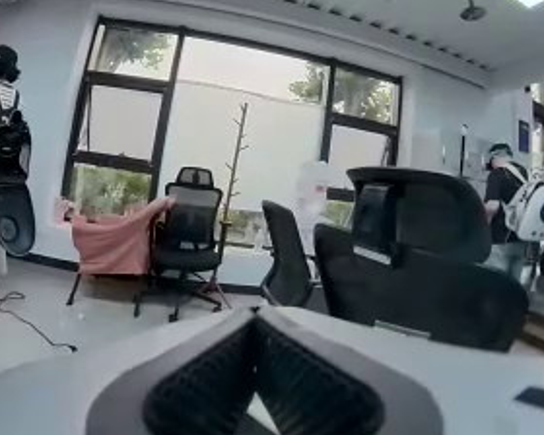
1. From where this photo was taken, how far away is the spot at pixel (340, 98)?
approx. 3133 mm
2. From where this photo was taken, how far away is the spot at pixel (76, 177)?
approx. 2626 mm
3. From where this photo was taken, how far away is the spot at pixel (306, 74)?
approx. 3009 mm
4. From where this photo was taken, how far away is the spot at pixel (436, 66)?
approx. 2991 mm
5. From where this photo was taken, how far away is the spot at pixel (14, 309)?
approx. 1589 mm
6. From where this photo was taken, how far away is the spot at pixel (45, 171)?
approx. 2351 mm
